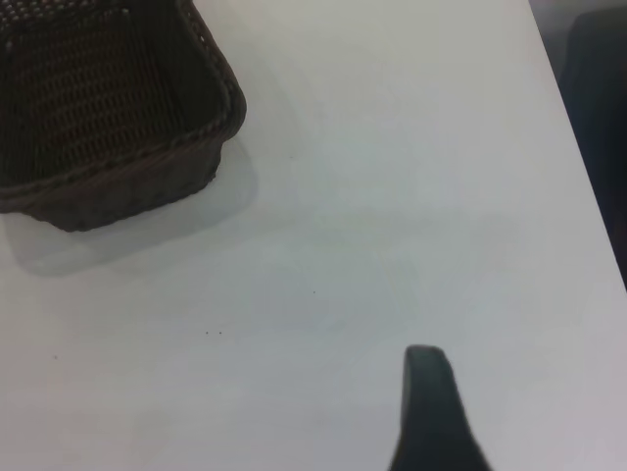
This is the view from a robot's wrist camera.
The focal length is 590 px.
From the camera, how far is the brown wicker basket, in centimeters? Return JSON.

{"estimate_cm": 53.5}

